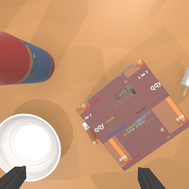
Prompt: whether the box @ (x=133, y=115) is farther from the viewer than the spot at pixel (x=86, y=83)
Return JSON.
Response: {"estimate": false}

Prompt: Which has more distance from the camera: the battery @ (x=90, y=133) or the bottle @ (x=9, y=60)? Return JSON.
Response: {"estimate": "battery"}

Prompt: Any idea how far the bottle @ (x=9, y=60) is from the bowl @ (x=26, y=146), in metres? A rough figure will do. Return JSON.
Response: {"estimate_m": 0.19}

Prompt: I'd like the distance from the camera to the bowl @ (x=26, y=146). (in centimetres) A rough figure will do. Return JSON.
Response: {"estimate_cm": 30}

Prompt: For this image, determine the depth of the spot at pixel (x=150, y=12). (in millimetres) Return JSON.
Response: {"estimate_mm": 264}

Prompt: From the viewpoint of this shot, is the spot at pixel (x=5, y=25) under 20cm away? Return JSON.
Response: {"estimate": false}

